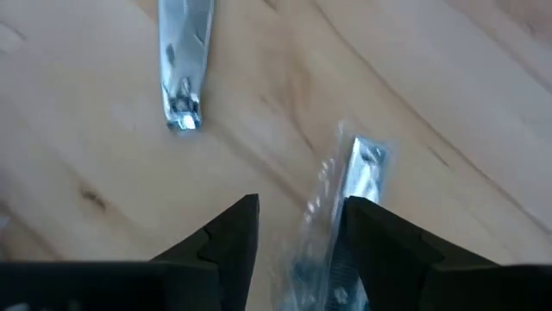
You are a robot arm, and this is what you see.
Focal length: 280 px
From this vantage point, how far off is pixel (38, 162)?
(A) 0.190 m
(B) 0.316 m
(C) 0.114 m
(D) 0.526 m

C

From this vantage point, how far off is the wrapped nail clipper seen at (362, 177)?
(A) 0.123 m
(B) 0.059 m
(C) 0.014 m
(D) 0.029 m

A

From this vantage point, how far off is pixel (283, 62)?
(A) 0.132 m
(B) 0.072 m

A

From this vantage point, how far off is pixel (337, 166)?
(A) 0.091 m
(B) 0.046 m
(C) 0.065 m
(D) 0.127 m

D

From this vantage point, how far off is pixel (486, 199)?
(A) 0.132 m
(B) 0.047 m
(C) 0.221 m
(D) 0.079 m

A

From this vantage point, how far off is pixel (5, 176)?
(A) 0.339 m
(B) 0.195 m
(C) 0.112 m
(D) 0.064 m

C

